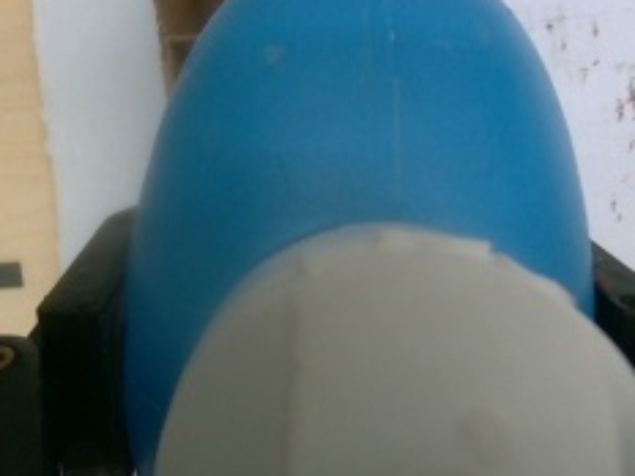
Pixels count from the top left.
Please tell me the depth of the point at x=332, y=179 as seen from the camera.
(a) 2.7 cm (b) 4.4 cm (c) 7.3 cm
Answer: (c) 7.3 cm
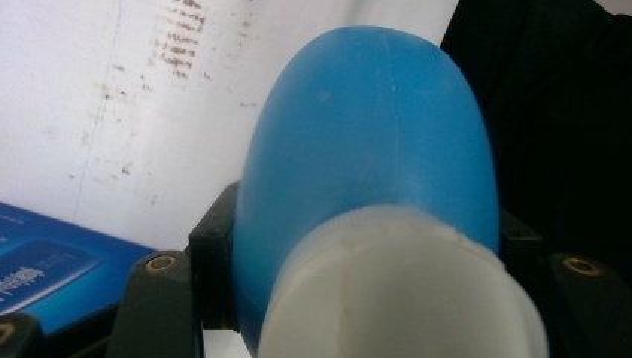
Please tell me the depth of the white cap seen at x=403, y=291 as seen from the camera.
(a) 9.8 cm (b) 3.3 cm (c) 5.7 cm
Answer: (c) 5.7 cm
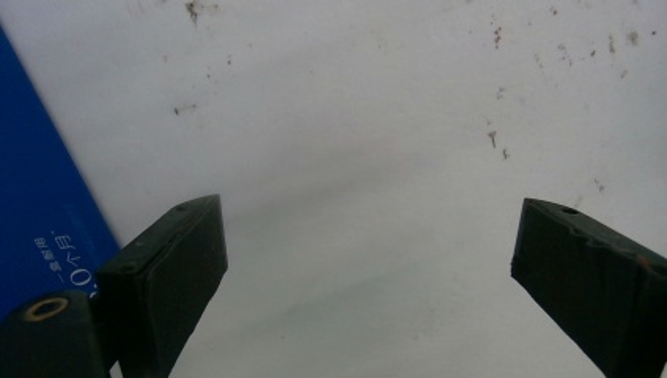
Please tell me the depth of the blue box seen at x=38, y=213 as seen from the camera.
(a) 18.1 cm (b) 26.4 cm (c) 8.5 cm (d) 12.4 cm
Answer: (d) 12.4 cm
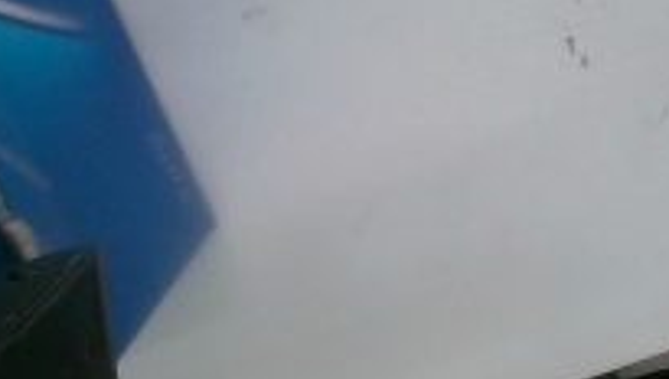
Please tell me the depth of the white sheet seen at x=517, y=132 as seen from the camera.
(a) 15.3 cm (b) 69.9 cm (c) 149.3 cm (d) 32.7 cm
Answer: (d) 32.7 cm
